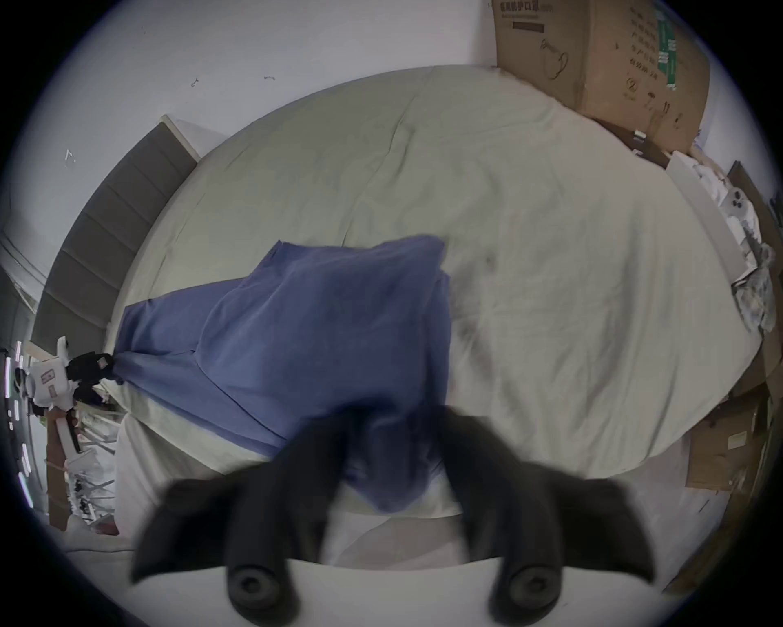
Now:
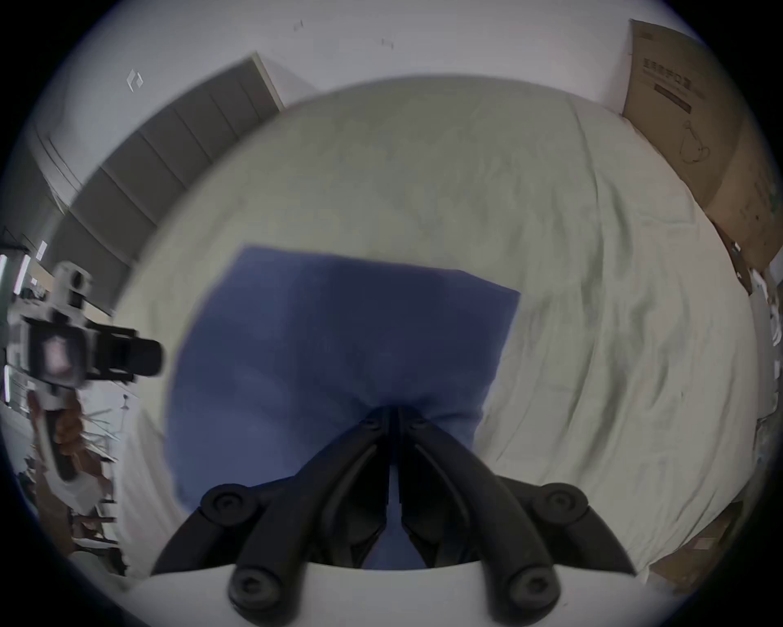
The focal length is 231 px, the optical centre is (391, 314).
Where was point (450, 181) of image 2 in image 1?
[276, 197]
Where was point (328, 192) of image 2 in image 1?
[216, 233]
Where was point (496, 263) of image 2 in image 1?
[286, 235]
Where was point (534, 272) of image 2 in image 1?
[307, 229]
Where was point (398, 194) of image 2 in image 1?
[248, 219]
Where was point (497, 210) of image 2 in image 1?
[297, 202]
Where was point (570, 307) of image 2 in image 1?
[329, 237]
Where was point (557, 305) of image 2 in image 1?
[319, 241]
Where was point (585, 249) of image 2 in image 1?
[354, 195]
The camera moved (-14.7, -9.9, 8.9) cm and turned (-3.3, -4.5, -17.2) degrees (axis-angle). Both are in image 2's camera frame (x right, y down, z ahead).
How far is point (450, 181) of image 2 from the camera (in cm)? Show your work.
Same point in image 1: (276, 197)
Lens distortion: too large to triangulate
Depth by eye ≈ 20.3 cm
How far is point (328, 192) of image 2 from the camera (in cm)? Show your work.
Same point in image 1: (216, 233)
Lens distortion: too large to triangulate
Depth by eye ≈ 22.7 cm
